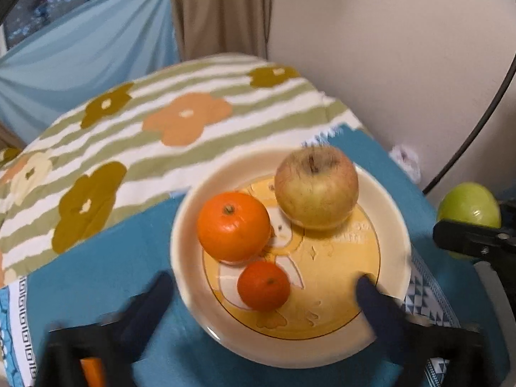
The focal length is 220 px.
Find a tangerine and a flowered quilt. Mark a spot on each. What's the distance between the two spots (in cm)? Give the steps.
Tangerine: at (234, 223), depth ≈ 15.0 cm
Flowered quilt: at (113, 156), depth ≈ 50.2 cm
Gap in the image plane ≈ 44.4 cm
Depth gap = 50.2 − 15.0 = 35.2 cm
Distance = √(gap in the image plane² + depth gap²) = √(44.4² + 35.2²) = 56.7 cm
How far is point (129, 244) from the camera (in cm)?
18.8
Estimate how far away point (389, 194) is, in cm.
22.5
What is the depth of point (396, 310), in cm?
7.2
